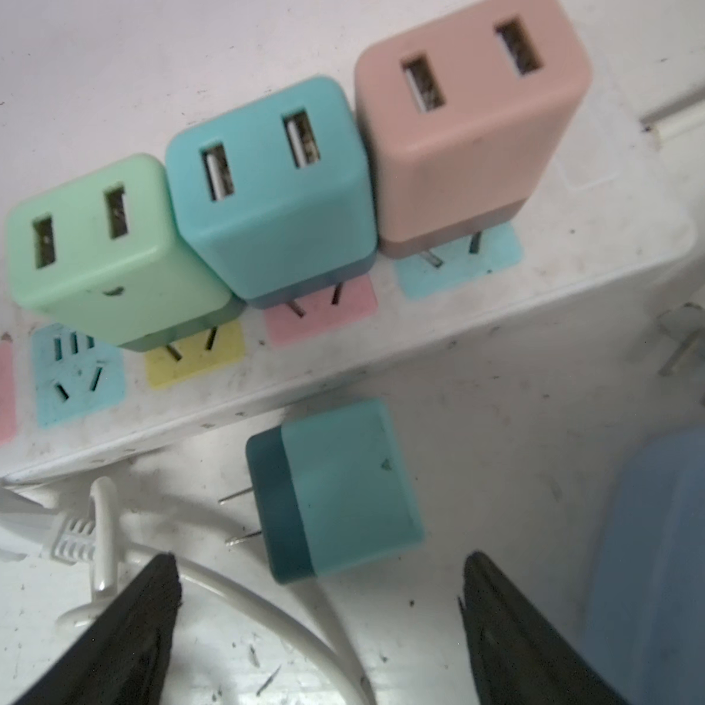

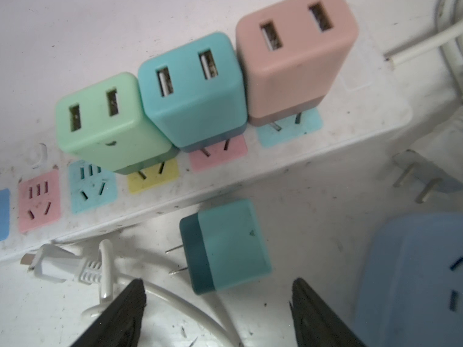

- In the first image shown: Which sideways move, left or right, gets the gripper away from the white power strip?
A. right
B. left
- B
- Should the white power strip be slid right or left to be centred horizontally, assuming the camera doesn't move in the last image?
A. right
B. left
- B
